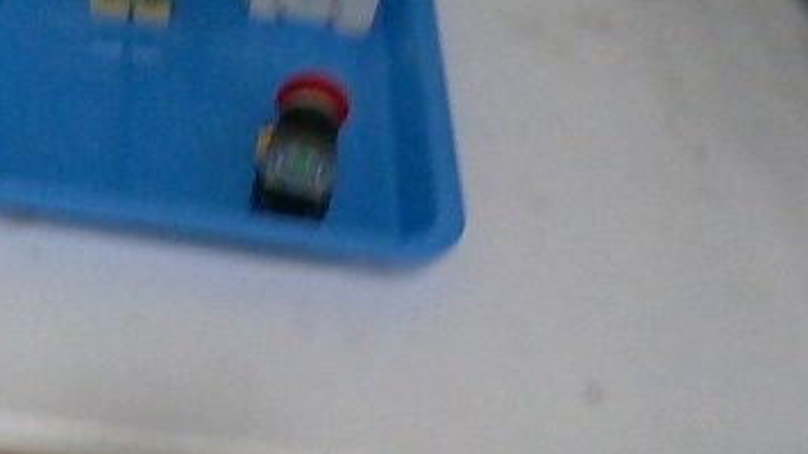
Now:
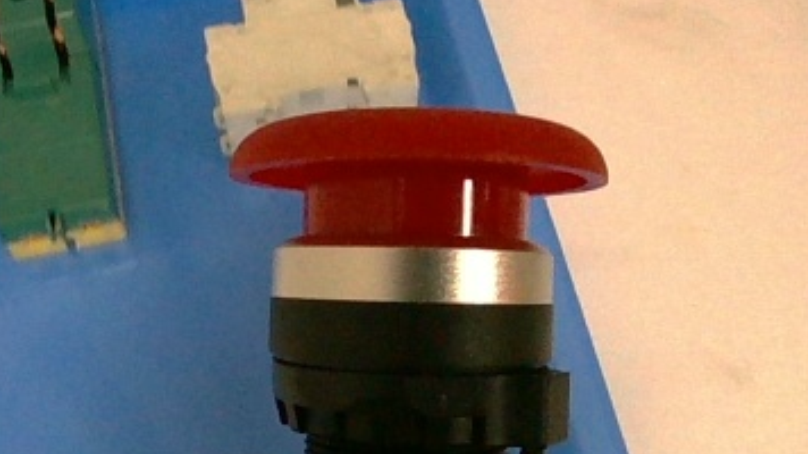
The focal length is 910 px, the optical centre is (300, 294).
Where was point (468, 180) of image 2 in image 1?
moved
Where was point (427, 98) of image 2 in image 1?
[382, 16]
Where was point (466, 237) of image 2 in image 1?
moved
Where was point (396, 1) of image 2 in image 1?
out of view
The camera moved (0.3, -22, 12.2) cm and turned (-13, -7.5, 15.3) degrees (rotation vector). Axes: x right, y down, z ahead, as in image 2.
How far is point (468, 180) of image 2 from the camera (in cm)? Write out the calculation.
In image 1: it moved, so can't triangulate
Depth by eye ≈ 8.4 cm
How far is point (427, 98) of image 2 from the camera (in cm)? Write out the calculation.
In image 1: (382, 16)
Lens distortion: small
Corrected for the turn = (382, 16) rotated by (13, 7.5, -15.3) degrees = (402, -267)
Disparity in y = -267 − 98 = -365 px
Pixels from centre = -267 − 294 = -561 px
Depth = (focal length × move down − pixels from centre × move ahead) / disparity = (910 × (-22) − (-561) × 12.2) / (-365) = (-20020 − (-6844.2)) / (-365) = -13175.8 / (-365) = 36.1 cm
